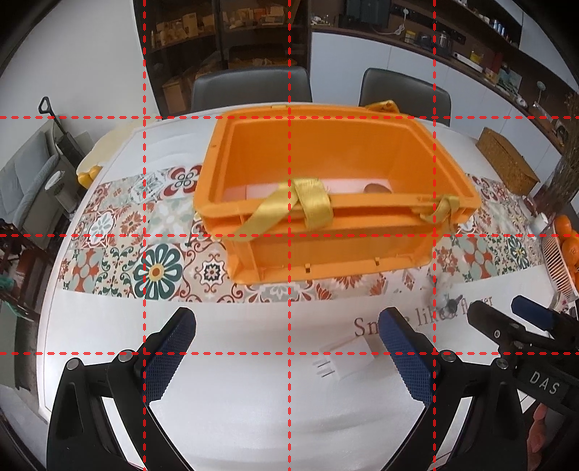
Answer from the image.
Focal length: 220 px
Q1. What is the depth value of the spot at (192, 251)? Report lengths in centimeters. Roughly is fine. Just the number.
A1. 31

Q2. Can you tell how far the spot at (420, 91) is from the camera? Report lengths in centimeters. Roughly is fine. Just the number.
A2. 54

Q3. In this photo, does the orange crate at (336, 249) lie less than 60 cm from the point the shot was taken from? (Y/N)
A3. Y

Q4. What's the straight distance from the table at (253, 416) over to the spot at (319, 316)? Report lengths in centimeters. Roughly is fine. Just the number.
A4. 15

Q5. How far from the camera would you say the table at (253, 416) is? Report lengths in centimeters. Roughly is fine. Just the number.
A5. 20

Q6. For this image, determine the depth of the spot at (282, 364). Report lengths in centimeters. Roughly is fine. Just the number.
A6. 23

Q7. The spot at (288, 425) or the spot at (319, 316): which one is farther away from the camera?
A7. spot at (319, 316)

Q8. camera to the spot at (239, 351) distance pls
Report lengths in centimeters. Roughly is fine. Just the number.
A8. 24

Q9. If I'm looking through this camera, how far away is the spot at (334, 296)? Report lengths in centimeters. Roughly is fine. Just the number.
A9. 28

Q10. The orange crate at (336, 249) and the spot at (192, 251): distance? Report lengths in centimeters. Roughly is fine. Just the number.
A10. 21

